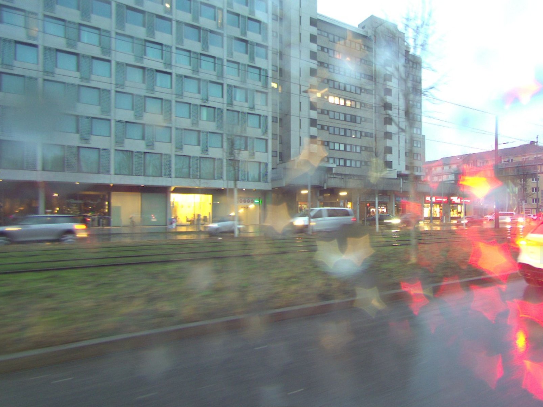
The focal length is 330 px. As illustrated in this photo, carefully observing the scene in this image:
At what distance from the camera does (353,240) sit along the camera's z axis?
1366 centimetres

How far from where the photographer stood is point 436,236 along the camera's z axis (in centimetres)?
1544

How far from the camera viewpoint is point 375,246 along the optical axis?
36.4 feet

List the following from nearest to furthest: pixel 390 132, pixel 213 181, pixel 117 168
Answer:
pixel 390 132
pixel 117 168
pixel 213 181

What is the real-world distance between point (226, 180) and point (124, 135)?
11371 millimetres

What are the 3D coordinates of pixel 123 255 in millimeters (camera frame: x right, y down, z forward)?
(-4065, 1381, 9435)

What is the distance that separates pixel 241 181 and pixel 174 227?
11.7 m

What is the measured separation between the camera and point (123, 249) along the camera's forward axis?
35.6ft

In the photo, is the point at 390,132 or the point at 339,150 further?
the point at 339,150

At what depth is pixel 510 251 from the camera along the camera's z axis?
5.76m

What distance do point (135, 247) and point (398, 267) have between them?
27.8 ft

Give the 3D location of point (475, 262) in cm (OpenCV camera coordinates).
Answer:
(502, 140, 794)

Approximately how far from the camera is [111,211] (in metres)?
35.7

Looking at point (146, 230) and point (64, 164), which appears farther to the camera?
point (64, 164)

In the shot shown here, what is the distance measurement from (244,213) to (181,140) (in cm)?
1464

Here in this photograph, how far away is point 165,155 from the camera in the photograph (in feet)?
119

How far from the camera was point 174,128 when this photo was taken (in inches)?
1442

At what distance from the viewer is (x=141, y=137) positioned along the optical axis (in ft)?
116

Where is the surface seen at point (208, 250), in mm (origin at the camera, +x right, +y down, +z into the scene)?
(-1967, 1413, 10647)

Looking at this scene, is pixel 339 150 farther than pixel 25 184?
Yes

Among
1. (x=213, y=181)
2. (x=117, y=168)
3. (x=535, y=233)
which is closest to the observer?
(x=535, y=233)

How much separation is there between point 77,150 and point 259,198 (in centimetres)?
2037

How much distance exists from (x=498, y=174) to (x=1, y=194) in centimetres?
5307
